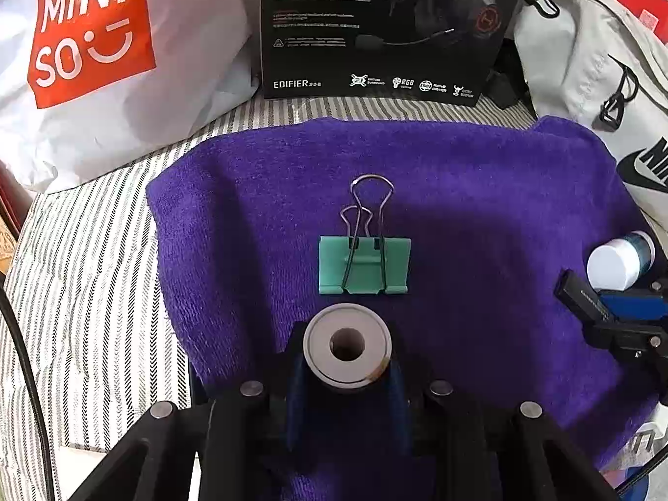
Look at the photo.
In top-left-origin pixel coordinates, would checking whether the y of the white tape roll exceeds the y of the teal binder clip return true? Yes.
For a loop over y counting up from 0 in top-left-origin pixel coordinates, which is reached first, the white tape roll or the teal binder clip? The teal binder clip.
